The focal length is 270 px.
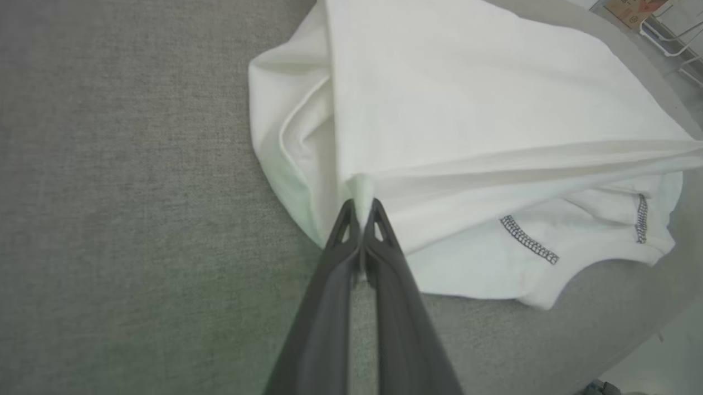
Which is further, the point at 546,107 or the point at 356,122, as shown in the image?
the point at 546,107

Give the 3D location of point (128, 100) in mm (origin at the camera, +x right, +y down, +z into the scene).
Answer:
(-102, -45, 120)

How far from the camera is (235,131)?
0.433 feet

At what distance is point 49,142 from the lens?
104 millimetres

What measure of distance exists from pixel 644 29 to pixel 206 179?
318.9 centimetres

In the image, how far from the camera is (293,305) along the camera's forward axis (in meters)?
0.120

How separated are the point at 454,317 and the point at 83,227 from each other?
173 mm

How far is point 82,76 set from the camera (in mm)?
116

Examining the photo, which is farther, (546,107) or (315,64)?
(546,107)

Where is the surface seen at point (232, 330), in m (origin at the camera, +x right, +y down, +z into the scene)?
(-0.048, 0.053, 0.110)

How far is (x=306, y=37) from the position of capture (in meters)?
0.157

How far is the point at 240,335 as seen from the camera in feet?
0.362

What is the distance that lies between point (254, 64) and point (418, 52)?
0.388 feet

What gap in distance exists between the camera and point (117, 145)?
0.113m

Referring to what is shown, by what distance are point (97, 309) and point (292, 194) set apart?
0.274ft

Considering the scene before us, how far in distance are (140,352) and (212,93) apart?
11.6cm

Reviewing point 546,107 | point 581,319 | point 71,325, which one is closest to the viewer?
point 71,325

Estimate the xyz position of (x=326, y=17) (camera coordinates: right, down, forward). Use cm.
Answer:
(-1.6, -11.2, 16.2)

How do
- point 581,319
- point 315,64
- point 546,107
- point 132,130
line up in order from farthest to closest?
point 546,107 > point 581,319 > point 315,64 > point 132,130

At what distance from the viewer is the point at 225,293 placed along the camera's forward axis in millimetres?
112

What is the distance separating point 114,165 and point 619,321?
321mm

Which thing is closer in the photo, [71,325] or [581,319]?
[71,325]

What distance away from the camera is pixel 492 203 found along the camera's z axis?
0.158m
